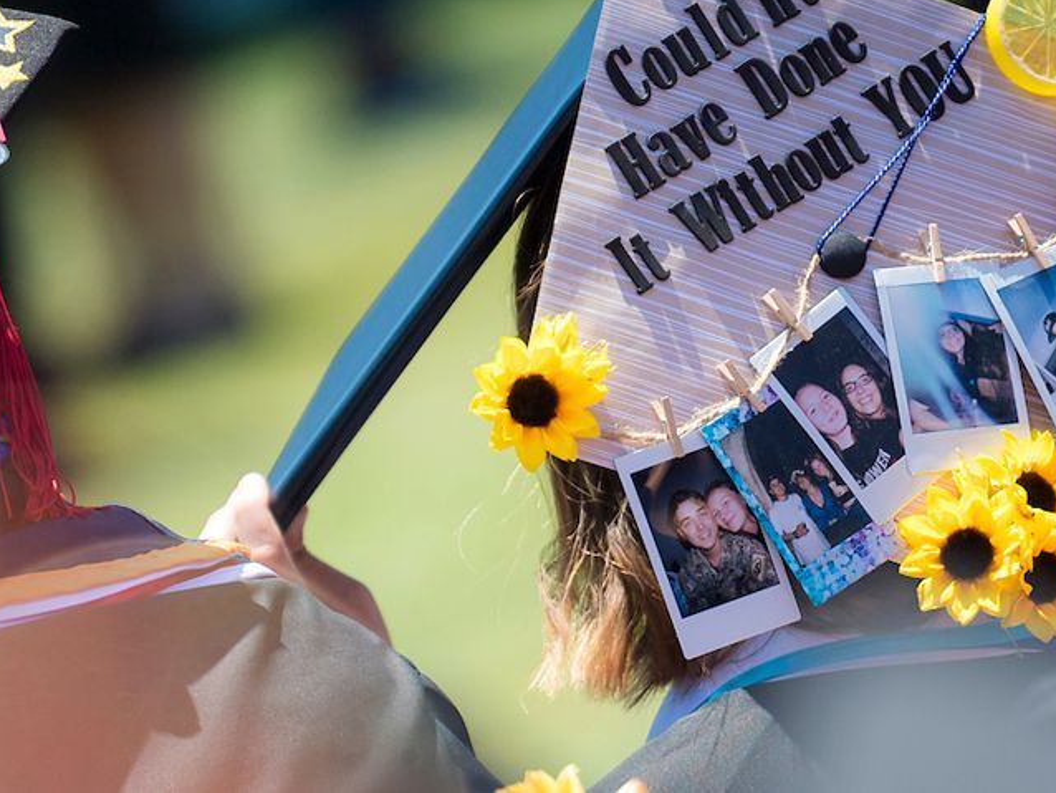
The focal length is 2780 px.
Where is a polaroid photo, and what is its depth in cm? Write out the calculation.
Location: (704, 552)
Edges: (648, 447), (752, 636)
Apparent span = sqrt((752 - 648)^2 + (636 - 447)^2) = 216 px
Actual span: about 8.1 cm
Distance from the camera = focal length * actual span / apparent span = 2780 * 8.1 / 216 = 104.2 cm
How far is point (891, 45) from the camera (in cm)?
105.2
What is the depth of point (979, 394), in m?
1.035
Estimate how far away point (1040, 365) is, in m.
1.030
